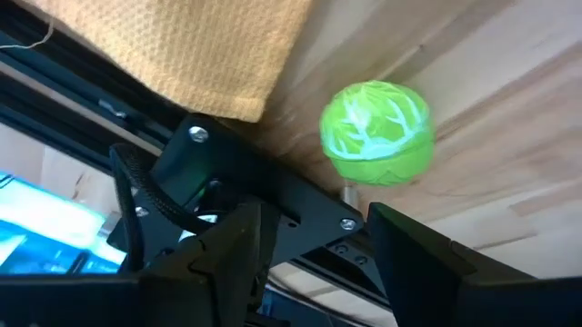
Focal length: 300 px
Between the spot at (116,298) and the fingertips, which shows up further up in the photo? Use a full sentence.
The fingertips are further up in the photo.
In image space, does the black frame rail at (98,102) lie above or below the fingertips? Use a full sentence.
The black frame rail at (98,102) appears above the fingertips in the photo.
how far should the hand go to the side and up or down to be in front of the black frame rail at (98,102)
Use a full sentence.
Centering the claw on the black frame rail at (98,102) means moving it 11.2 cm left and 3.5 cm up.
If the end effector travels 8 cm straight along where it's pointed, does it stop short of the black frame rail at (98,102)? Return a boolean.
False
